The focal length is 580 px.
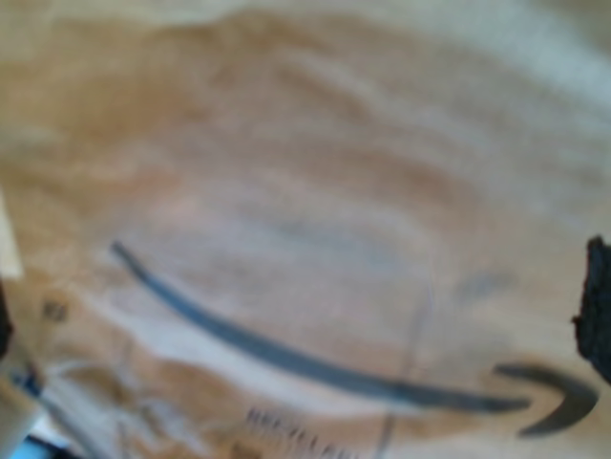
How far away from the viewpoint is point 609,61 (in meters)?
0.21
